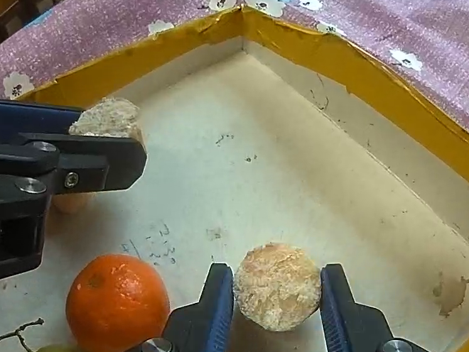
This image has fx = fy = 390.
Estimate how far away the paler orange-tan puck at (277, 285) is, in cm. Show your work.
True span ≈ 2.9 cm
Edges: (277, 242), (277, 332)
Span in pixels = 332 − 242 = 90 px
Depth = focal length × true span / span in pixels = 390 × 2.9 / 90 = 12.6 cm
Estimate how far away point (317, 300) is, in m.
0.112
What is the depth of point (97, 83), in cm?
16.7
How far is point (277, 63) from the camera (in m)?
0.195
